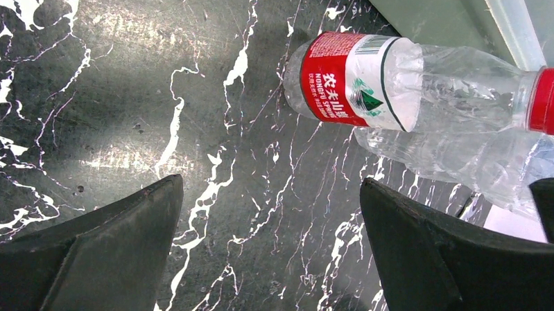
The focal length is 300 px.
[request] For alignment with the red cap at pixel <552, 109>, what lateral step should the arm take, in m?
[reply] right 0.126
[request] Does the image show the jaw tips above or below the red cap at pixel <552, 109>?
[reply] below
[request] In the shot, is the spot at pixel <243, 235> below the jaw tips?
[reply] yes
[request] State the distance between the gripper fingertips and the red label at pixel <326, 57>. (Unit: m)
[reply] 0.099
